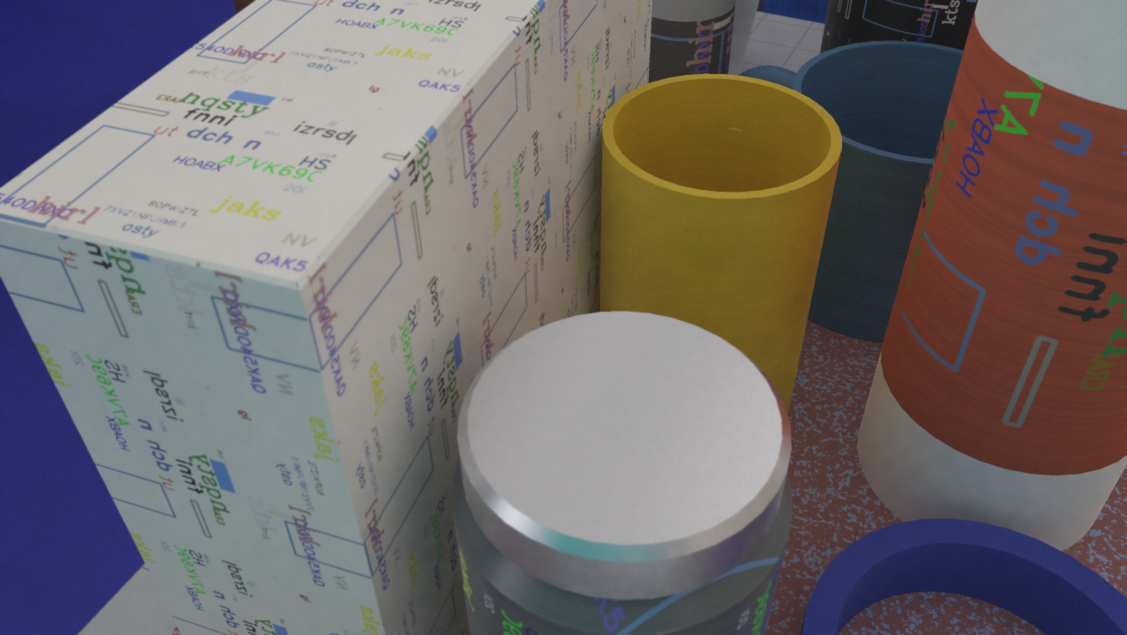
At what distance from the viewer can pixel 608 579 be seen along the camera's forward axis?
0.165m

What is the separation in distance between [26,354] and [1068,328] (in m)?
1.301

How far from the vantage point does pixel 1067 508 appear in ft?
0.924

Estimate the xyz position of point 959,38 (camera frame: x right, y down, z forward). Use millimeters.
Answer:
(158, -111, 394)

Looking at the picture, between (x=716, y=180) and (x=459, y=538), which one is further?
(x=716, y=180)

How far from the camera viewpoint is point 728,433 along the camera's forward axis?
0.180 metres

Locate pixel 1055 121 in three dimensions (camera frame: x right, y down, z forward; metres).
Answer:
(0.106, -0.042, 0.212)

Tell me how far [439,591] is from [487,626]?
0.147 feet

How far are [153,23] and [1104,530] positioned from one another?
204.7 cm

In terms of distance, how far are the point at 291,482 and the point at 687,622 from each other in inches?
2.97

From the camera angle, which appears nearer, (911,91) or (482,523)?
(482,523)

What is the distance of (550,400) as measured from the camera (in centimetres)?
18.6

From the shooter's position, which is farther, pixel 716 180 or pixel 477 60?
pixel 716 180

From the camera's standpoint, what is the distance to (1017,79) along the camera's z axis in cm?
21.6

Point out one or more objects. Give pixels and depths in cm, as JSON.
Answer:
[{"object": "jar", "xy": [621, 483], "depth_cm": 17.1}]

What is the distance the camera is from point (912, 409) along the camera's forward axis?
28.5cm

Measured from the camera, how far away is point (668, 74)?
1.384 feet

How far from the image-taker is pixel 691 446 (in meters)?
0.177
